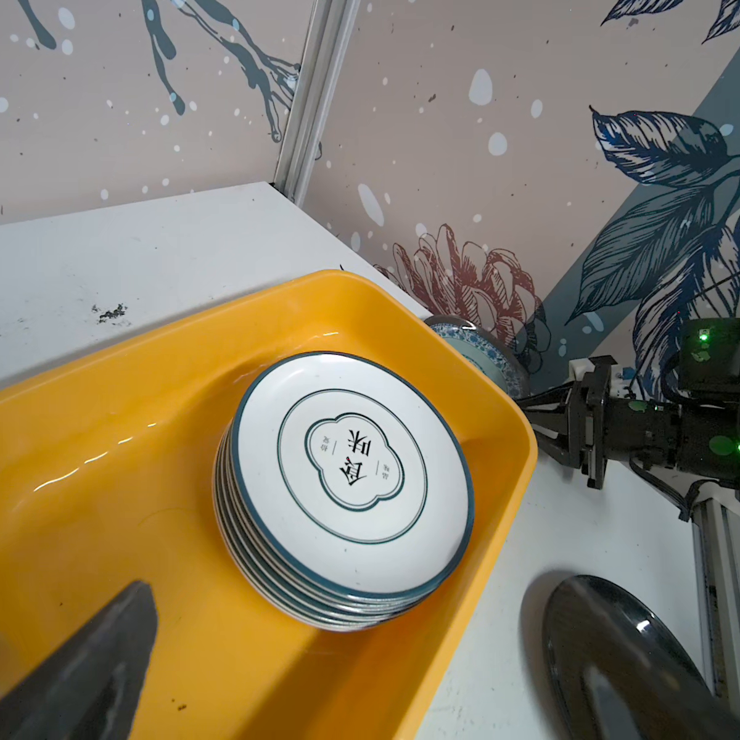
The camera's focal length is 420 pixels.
From the fingertips, the distance to the bin at <51, 512> comes to 23.5 centimeters.
